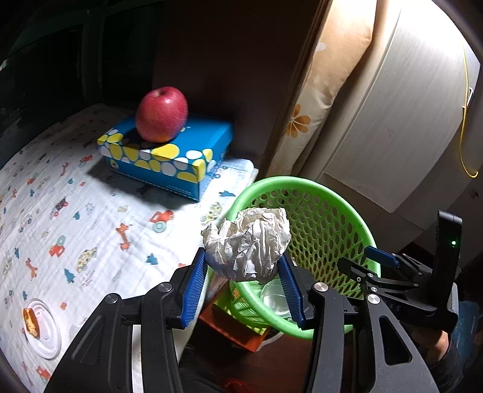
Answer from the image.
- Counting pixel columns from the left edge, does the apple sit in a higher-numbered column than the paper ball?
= no
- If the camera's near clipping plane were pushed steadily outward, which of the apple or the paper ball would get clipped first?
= the paper ball
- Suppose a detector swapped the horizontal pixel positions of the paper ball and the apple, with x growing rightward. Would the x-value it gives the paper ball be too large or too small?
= too small
